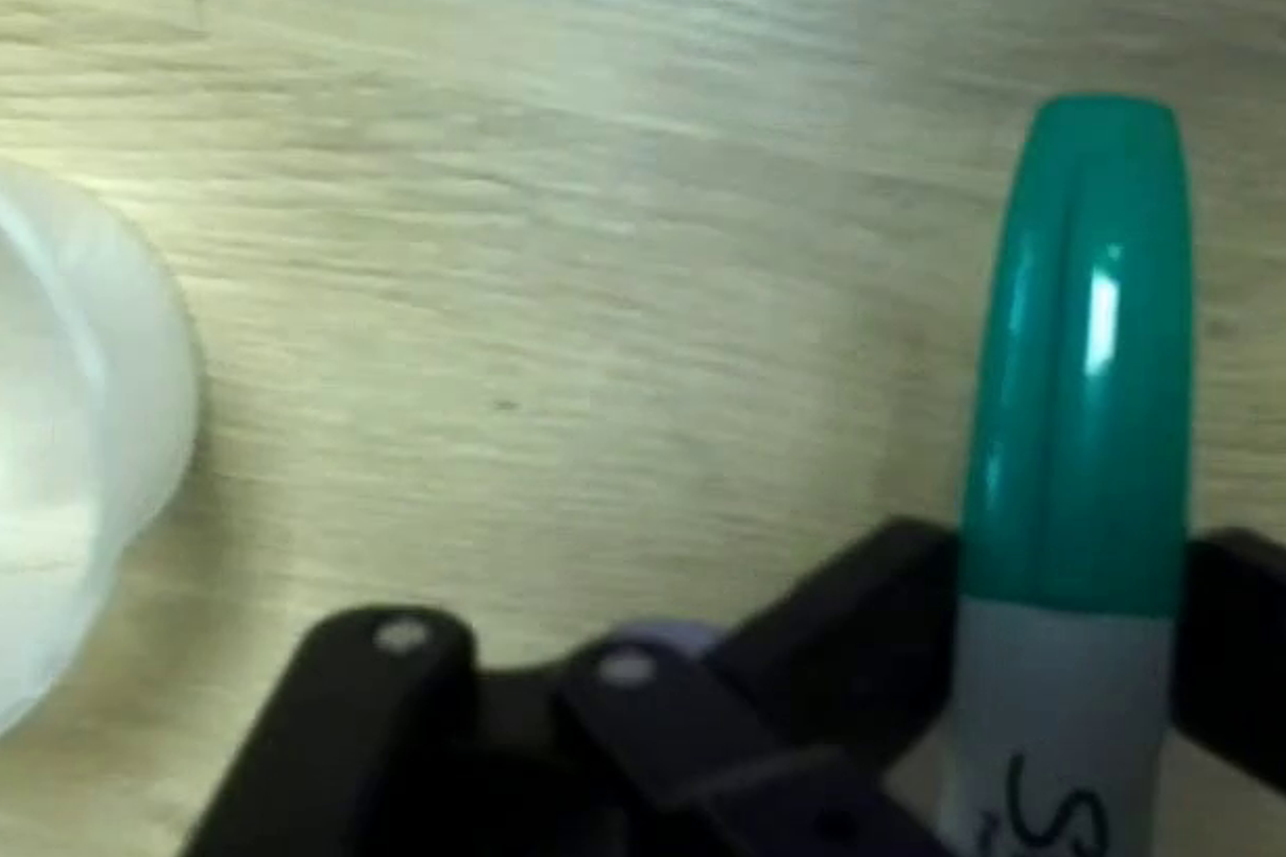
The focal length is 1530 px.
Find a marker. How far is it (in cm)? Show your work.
Location: (1090, 329)
Edges: (966, 489), (1187, 505)
Apparent size = sqrt((1187 - 966)**2 + (505 - 489)**2) = 222 px
Physical size ~ 2.1 cm
Distance from the camera = focal length * physical size / apparent size = 1530 * 2.1 / 222 = 14.5 cm
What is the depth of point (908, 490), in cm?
30.4
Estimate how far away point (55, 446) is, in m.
0.31
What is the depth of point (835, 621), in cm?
13.5
